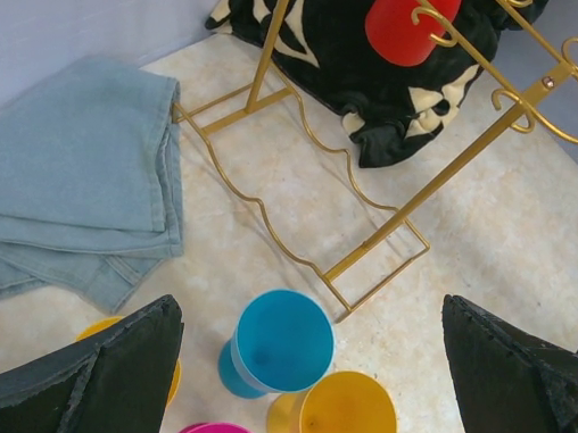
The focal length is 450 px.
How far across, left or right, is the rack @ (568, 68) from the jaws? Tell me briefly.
Close to 179 millimetres right.
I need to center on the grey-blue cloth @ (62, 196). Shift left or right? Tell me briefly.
left
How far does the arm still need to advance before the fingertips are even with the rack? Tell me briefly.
That'd be 218 millimetres.
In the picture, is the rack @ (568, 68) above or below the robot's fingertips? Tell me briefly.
In the picture, the rack @ (568, 68) is above the robot's fingertips.
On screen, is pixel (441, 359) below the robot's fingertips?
Yes.
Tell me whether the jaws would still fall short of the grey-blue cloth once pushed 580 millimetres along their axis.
no
